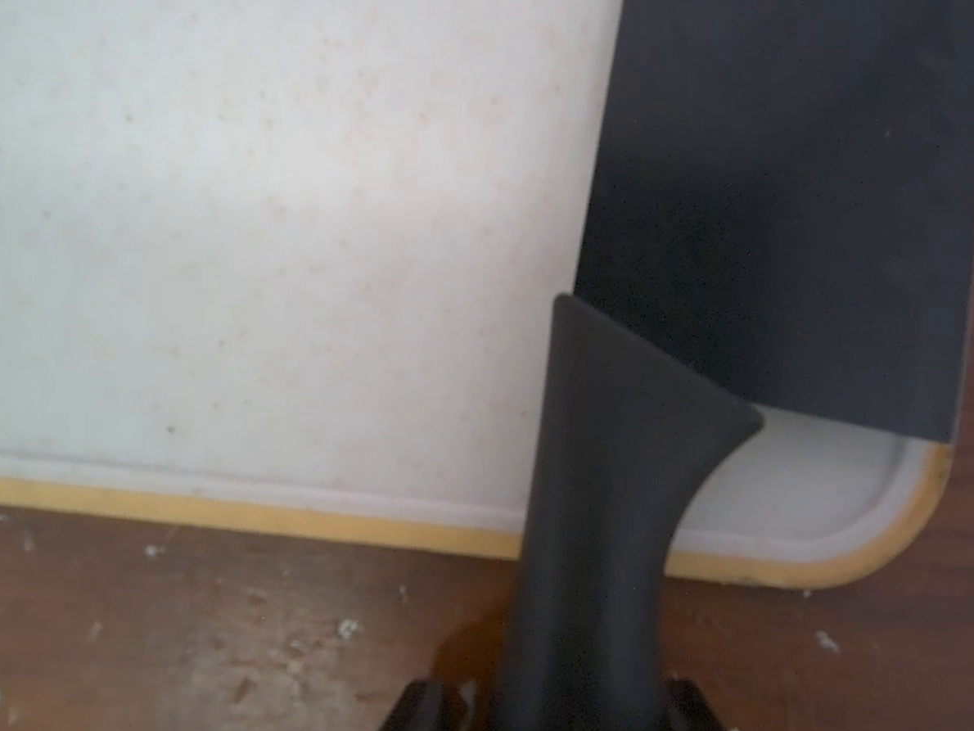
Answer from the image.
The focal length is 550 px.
Query: Please say distance from gripper finger tip until the knife near (786, 143).
1) 10 cm
2) 7 cm
3) 15 cm
Result: 1
Query: Relative to my fingertips, how far to the side is the cutting board near (150, 186)?
1) 7 cm right
2) 7 cm left
Result: 2
Query: If I'm looking through this camera, how far away is the cutting board near (150, 186)?
1) 35 cm
2) 6 cm
3) 10 cm
4) 19 cm
Result: 3
Query: Looking at this wrist-camera photo, should the end effector go up or down to be pointed right at the cutting board near (150, 186)?
1) up
2) down
Result: 1
